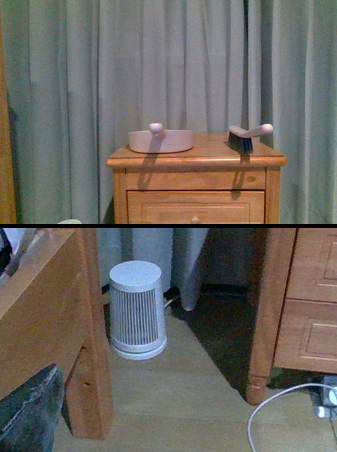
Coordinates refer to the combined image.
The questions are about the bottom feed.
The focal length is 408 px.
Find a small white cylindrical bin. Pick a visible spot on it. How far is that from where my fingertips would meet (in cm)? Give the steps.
Where the fingertips would meet: pixel (222, 383), depth ≈ 10.2 cm
Small white cylindrical bin: pixel (137, 308), depth ≈ 85.3 cm
Ahead = object depth - fingertip depth = 85.3 - 10.2 = 75.1 cm
Right of the fingertips ≈ -11.1 cm
Down from the fingertips ≈ 0.2 cm
Total distance = √(ahead² + right² + down²) = √(75.1² + (-11.1)² + 0.2²) = 75.9 cm
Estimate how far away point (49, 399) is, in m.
0.093
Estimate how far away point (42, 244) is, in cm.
43.8
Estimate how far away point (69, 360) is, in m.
0.475
